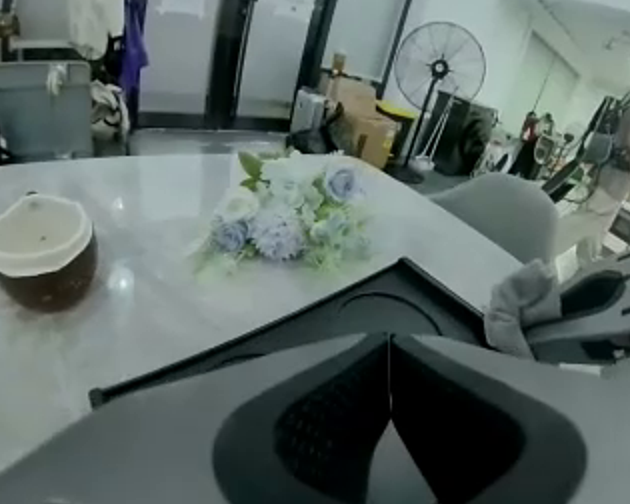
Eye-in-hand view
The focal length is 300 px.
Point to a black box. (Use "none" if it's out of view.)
(353,323)
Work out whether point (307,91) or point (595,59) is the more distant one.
It would be point (595,59).
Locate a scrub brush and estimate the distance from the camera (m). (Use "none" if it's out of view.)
none
